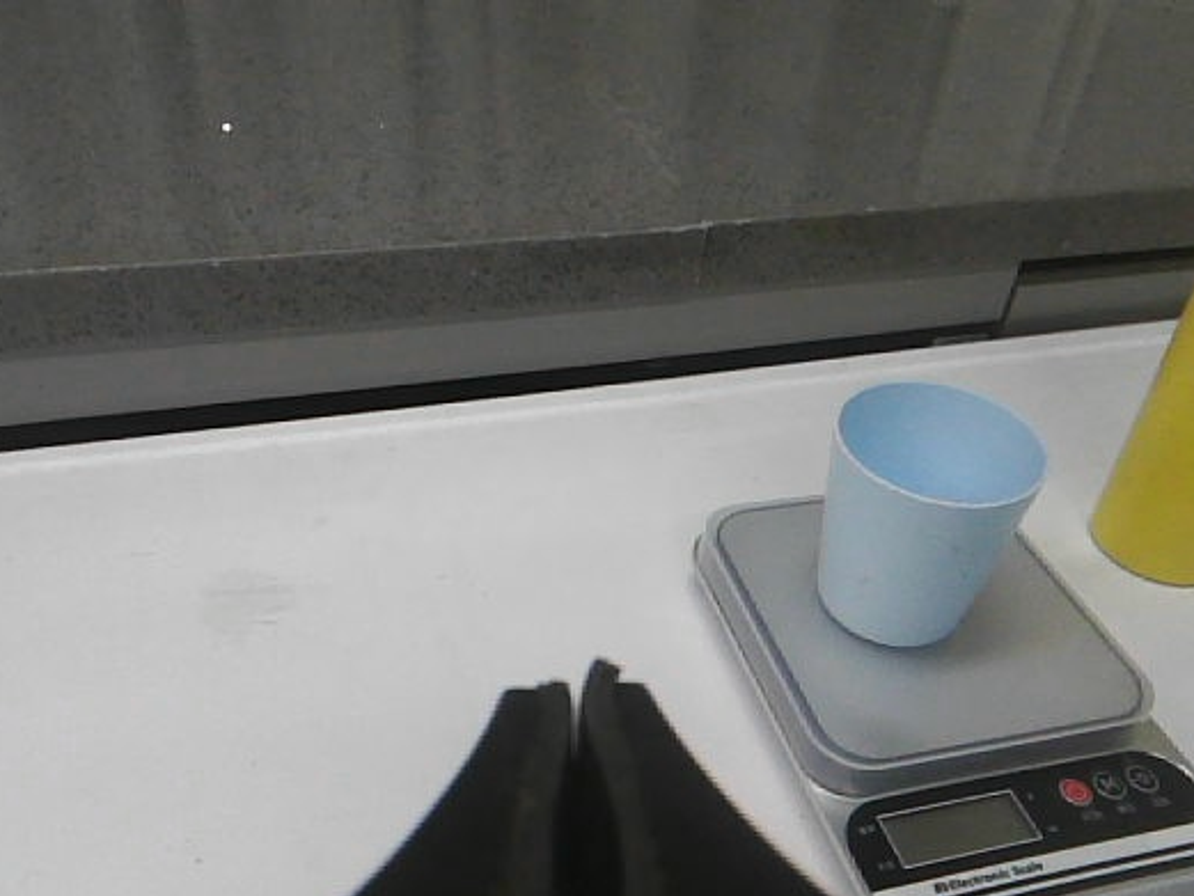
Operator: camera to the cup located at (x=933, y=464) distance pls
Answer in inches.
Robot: about 17.2 inches
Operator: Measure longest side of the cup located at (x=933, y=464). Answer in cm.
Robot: about 10.1 centimeters
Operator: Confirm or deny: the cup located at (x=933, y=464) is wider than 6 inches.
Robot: no
